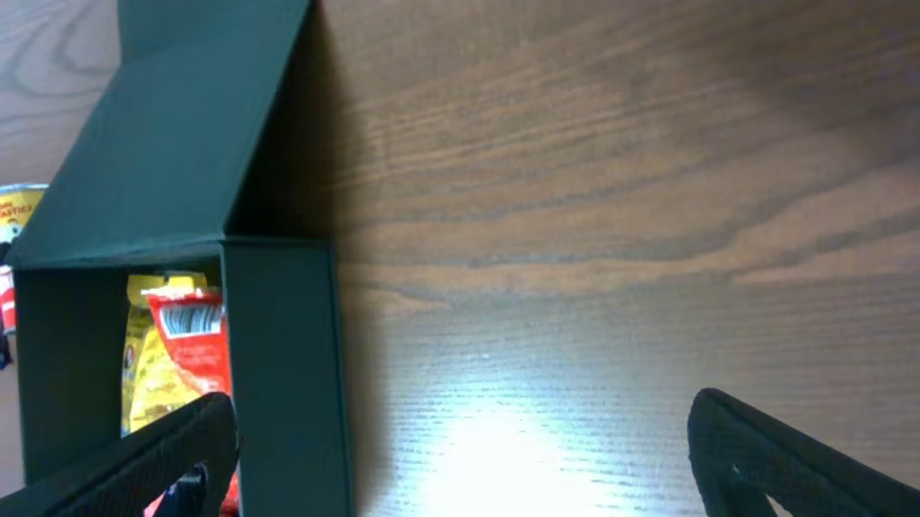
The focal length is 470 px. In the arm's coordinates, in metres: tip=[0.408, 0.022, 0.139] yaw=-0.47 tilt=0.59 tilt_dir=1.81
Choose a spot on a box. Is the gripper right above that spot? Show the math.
Box: pixel (151, 200)
Spot straight below the gripper: (577, 330)
Error right in the picture ≈ -0.220 m
Error up in the picture ≈ 0.067 m
Picture right, in the arm's axes = (cos(yaw), sin(yaw)) = (cos(-0.47), sin(-0.47)) = (0.892, -0.453)
Picture up, in the arm's axes = (-sin(yaw), cos(yaw)) = (0.453, 0.892)
Move = error right * picture right + error up * picture up = -0.220 * (0.892, -0.453) + 0.067 * (0.453, 0.892) = (-0.166, 0.159) m
Goal = tip + move = (0.408, 0.022) + (-0.166, 0.159) = (0.242, 0.181) m
Length of the move = sqrt((-0.166)^2 + 0.159^2) = 0.230 m
Lined up (within 0.02 m)? 0.230 >= 0.02, so no
